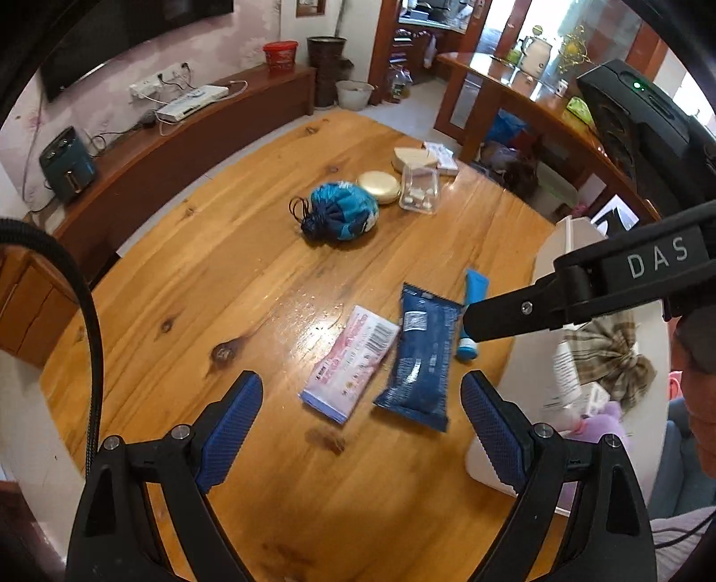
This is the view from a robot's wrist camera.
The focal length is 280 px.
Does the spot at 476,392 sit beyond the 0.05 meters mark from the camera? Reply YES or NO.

YES

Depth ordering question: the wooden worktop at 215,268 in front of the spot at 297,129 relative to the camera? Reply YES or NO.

YES

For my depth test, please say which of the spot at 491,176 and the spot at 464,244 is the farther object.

The spot at 491,176

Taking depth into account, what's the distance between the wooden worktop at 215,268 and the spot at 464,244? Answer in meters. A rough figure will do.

About 0.27 meters

